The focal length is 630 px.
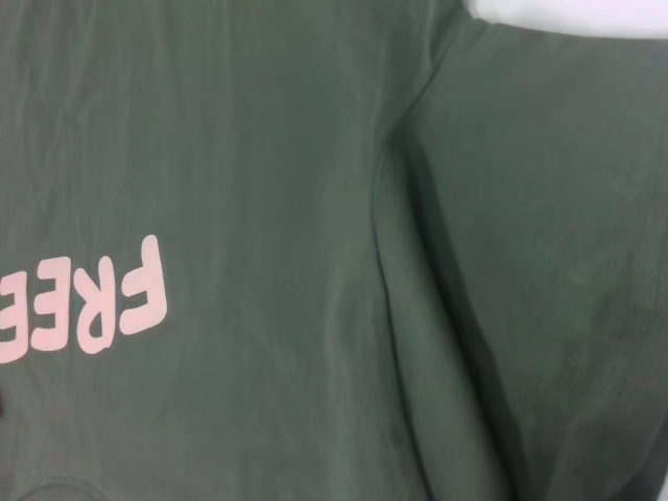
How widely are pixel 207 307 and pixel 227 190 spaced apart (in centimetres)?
5.6

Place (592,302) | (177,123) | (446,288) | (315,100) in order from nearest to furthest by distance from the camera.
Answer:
(592,302) → (446,288) → (315,100) → (177,123)

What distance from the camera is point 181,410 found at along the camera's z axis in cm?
29.5

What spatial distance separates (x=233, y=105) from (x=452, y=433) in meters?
0.183

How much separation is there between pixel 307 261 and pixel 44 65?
25.6 centimetres

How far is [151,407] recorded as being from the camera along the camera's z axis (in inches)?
12.08

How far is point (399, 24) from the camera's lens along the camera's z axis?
0.256 metres

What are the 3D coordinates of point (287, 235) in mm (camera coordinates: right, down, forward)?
(-23, -8, 274)

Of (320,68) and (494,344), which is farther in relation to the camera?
(320,68)

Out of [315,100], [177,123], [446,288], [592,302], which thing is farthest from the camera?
[177,123]

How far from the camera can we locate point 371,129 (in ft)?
0.840

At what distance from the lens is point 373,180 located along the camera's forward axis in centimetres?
25.2

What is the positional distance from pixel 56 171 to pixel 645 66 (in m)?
0.321

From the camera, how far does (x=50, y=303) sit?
36.6 centimetres

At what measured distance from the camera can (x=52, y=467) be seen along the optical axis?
343mm

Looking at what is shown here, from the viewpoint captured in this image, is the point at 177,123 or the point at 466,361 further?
the point at 177,123

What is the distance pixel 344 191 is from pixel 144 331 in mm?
132

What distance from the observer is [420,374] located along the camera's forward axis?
22.3cm

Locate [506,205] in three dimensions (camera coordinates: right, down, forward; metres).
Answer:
(0.058, -0.017, 0.221)

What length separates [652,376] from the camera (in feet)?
0.617

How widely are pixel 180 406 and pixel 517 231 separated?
0.176 metres

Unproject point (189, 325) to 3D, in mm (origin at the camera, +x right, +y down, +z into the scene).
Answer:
(-72, 34, 300)
